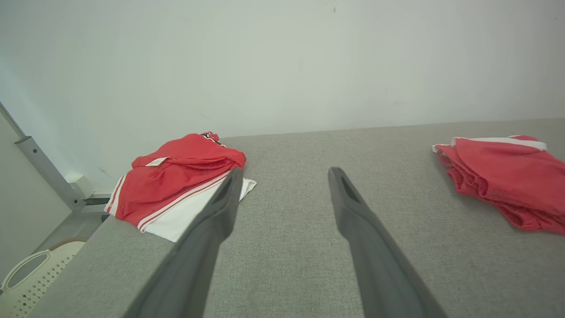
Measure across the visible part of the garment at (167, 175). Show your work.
Actual size ≈ 20.2 cm
Endpoints: (108, 212), (221, 144)
Size in pixels = √((221 − 108)² + (212 − 144)²) = 132 px
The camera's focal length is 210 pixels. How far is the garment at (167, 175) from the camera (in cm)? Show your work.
Distance = focal length × actual size ÷ size in pixels = 210 × 20.2 ÷ 132 = 32.1 cm
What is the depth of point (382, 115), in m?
0.625
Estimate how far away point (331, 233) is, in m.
0.254
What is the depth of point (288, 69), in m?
0.574
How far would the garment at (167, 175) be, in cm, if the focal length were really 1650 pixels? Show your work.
Distance = focal length × actual size ÷ size in pixels = 1650 × 20.2 ÷ 132 = 252.5 cm
